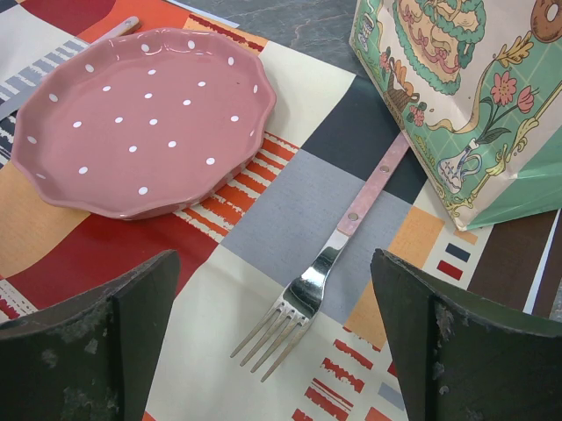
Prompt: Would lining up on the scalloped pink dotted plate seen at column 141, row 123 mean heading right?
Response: no

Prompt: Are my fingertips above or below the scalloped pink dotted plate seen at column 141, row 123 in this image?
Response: below

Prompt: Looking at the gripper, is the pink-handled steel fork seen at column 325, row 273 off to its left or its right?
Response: right

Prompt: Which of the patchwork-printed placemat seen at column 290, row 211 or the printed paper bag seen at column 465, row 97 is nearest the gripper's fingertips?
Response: patchwork-printed placemat

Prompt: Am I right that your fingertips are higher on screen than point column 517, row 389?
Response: yes

